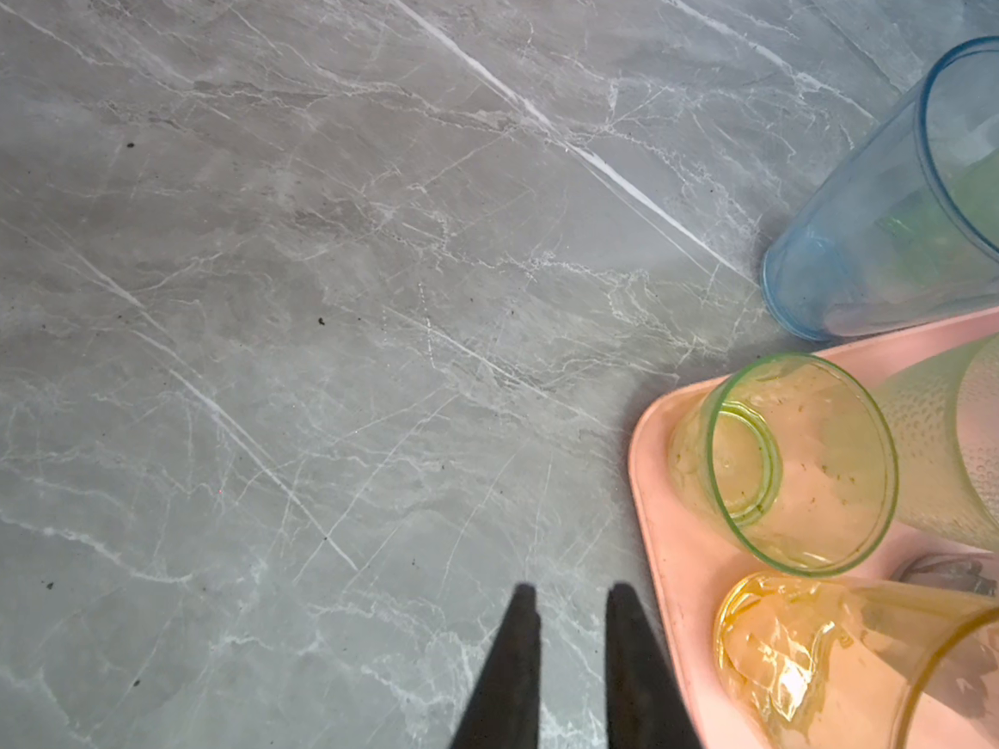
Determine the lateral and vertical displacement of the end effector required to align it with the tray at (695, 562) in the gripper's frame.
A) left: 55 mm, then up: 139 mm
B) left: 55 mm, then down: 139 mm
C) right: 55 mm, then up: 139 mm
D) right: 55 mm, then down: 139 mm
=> D
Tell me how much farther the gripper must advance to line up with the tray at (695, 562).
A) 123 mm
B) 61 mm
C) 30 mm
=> A
